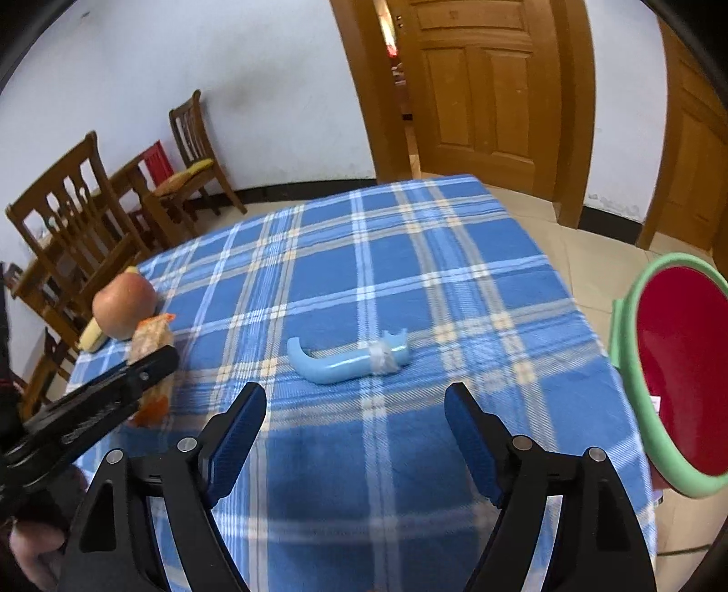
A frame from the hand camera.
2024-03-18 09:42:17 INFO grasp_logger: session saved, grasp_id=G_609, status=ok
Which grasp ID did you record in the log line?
G_609
Estimate the distance that separates the blue plaid table located at (455,255) and the blue handle located at (348,360). Roughly is fine.
12 cm.
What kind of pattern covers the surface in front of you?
A blue and white plaid
How far apart, point to point, are the spot at pixel (231,462) and the spot at pixel (439,355)? Roughly is fine.
12 cm.
What depth would a depth sensor at the camera report for the blue handle located at (348,360)? Roughly is fine.
15 cm.
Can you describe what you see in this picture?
A curved blue object lies between black gripper fingers on a plaid-covered table, with a round fruit and a packet to the left, and wooden chairs, a door and a red and green round container or seat in the background.
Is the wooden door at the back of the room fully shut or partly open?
The wooden door at the back is partly open.
